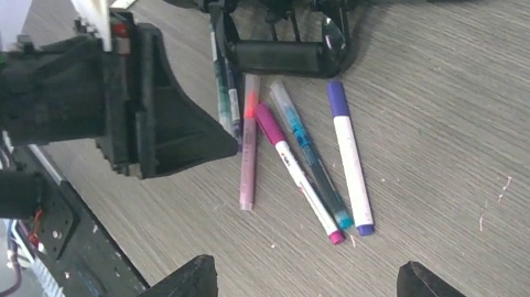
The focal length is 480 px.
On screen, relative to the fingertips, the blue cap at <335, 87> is higher.
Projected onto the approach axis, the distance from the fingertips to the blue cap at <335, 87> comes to 0.229 m.
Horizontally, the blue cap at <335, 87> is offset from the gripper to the right.
